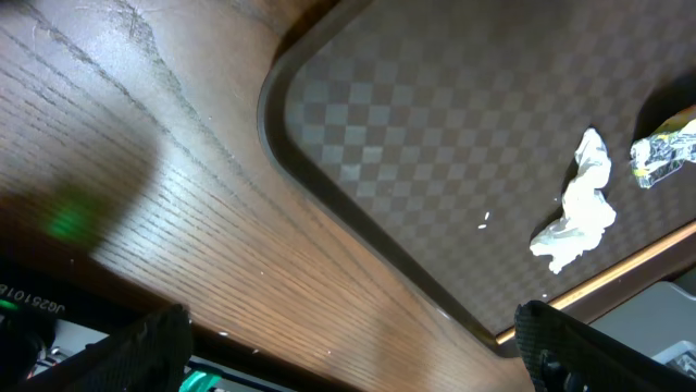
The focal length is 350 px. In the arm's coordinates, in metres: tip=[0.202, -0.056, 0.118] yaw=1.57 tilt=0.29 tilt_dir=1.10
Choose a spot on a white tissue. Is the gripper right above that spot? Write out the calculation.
White tissue: pixel (571, 235)
Spot straight below the gripper: (290, 134)
Gap right in the picture ≈ 0.220 m
Gap up in the picture ≈ -0.103 m
Picture right, in the arm's axes = (cos(yaw), sin(yaw)) = (cos(1.57), sin(1.57)) = (0.001, 1.000)
Picture up, in the arm's axes = (-sin(yaw), cos(yaw)) = (-1.000, 0.001)
Move = gap right * picture right + gap up * picture up = 0.220 * (0.001, 1.000) + (-0.103) * (-1.000, 0.001) = (0.103, 0.220) m
New position = tip + move = (0.202, -0.056) + (0.103, 0.220) = (0.305, 0.164) m
Distance to move = sqrt(0.103^2 + 0.220^2) = 0.243 m
Lined up (within 0.02 m)? 0.243 >= 0.02, so no
